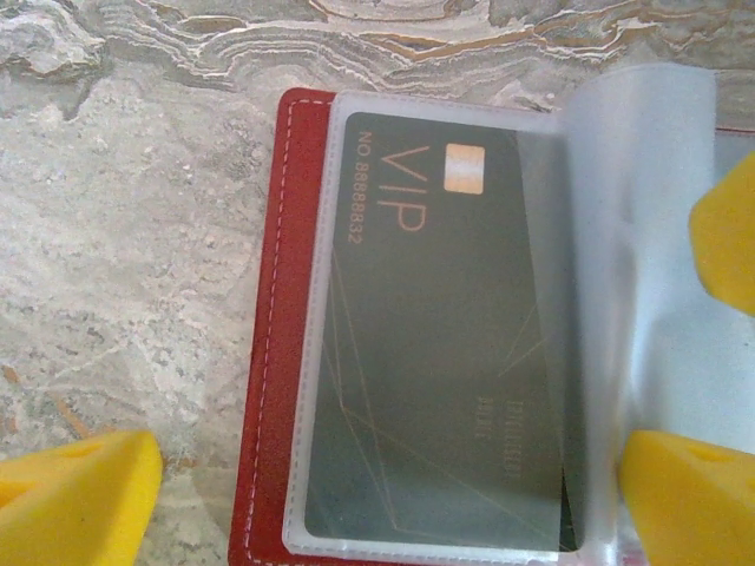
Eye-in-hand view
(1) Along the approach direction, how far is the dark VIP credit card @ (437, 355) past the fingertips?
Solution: 0.007 m
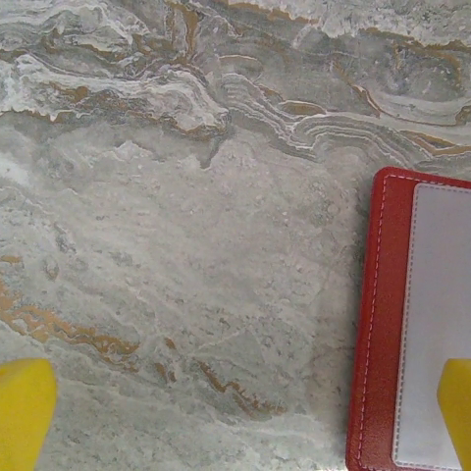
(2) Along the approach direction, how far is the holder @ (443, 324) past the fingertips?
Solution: 0.038 m
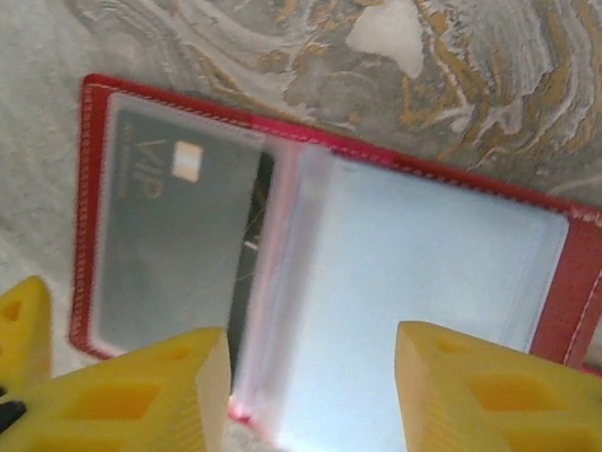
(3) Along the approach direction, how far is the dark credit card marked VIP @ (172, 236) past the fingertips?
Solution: 0.069 m
